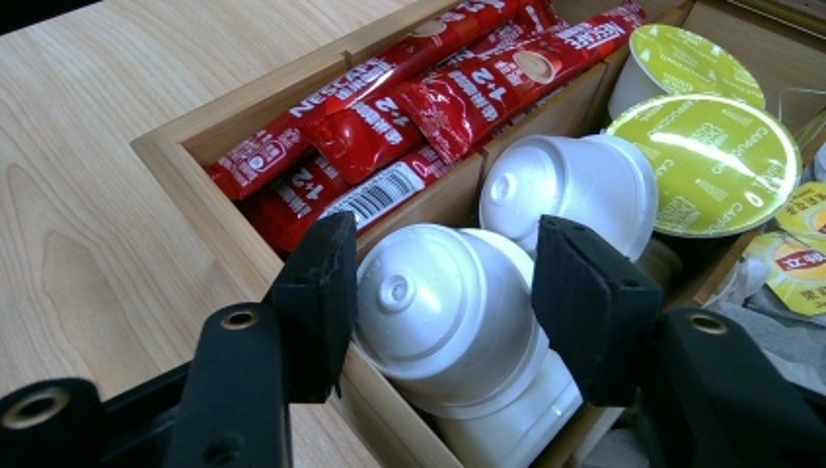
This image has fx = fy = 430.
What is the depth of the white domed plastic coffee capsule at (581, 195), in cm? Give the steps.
Actual size: about 4.8 cm
Endpoints: (484, 190), (655, 199)
Apparent size = sqrt((655 - 484)^2 + (199 - 190)^2) = 171 px
Distance = focal length * actual size / apparent size = 430 * 4.8 / 171 = 12.1 cm
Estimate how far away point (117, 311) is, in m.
0.181
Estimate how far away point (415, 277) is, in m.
0.086
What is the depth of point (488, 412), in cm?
9.8
